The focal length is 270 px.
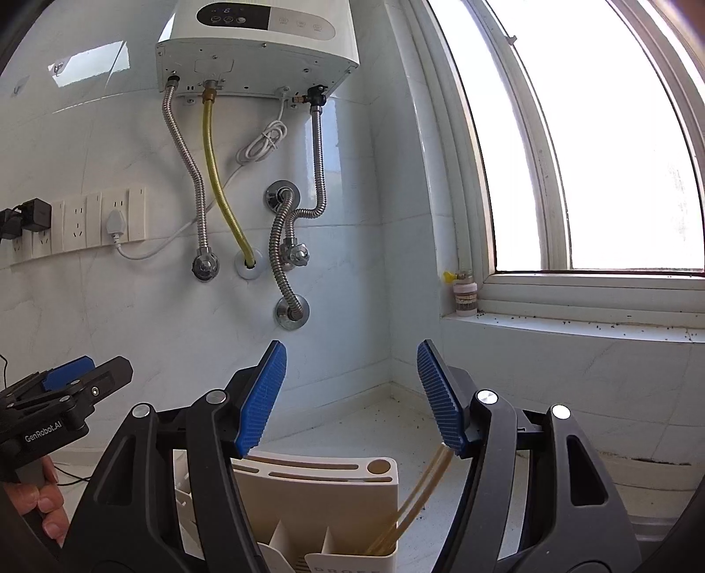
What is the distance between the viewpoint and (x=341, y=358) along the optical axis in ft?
1.76

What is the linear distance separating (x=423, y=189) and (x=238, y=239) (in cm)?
33.2

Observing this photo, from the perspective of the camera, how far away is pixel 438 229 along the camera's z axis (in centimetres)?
46.5

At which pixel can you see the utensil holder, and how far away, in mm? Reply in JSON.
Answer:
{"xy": [326, 498], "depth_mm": 161}

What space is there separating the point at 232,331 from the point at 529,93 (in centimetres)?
69.3

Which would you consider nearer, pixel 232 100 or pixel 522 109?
pixel 522 109

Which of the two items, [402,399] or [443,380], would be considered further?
[402,399]

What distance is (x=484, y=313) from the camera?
0.44 meters

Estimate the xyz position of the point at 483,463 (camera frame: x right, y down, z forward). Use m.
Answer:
(0.032, 0.045, 0.049)

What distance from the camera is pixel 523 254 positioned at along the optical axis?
1.353ft

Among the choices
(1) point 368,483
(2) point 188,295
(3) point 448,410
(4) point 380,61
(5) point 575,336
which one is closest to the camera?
(3) point 448,410

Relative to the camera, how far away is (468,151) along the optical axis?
1.456 feet

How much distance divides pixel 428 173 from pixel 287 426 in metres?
0.56

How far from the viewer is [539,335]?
306 millimetres

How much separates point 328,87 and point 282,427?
0.66 meters

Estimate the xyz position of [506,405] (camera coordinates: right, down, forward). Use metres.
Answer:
(0.049, 0.040, 0.068)

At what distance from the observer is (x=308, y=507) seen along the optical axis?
16.3 centimetres

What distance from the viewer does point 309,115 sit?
48.3 centimetres
